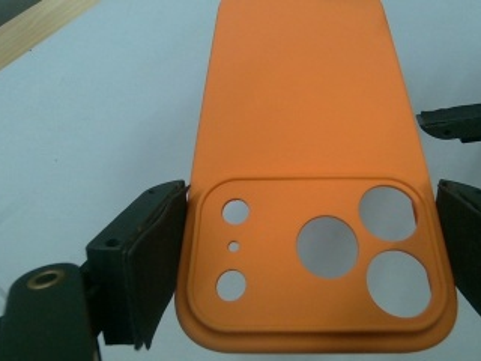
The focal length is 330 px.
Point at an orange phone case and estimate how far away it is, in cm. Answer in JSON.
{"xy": [308, 137], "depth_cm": 9.7}
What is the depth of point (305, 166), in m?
0.092
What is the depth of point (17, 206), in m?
0.242
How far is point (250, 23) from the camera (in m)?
0.131
